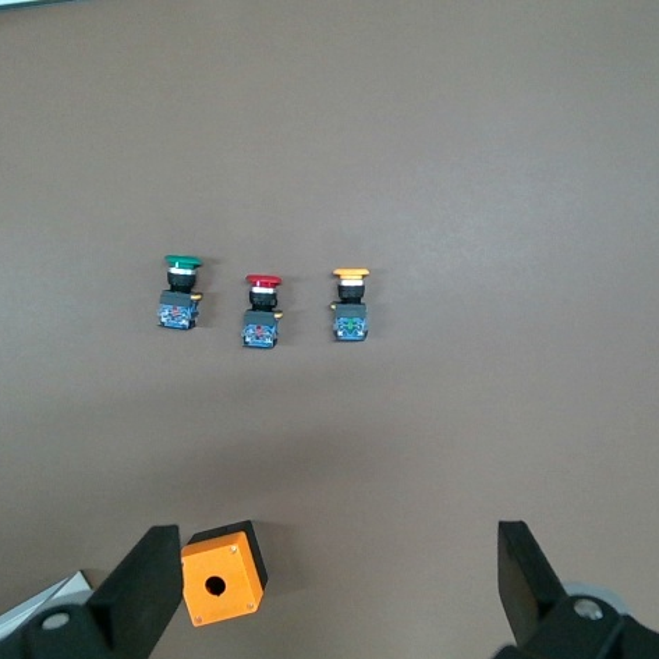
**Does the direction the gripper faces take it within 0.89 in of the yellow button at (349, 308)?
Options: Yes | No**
No

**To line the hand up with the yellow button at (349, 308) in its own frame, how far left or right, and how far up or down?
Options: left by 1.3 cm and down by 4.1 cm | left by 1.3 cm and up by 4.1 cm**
left by 1.3 cm and up by 4.1 cm

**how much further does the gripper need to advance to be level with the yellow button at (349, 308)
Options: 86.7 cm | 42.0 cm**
42.0 cm

